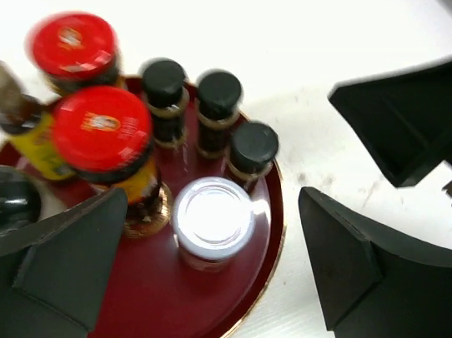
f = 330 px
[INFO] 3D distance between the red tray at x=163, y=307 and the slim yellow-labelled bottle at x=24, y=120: 7.8 inches
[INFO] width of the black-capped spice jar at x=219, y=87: 1.5 inches
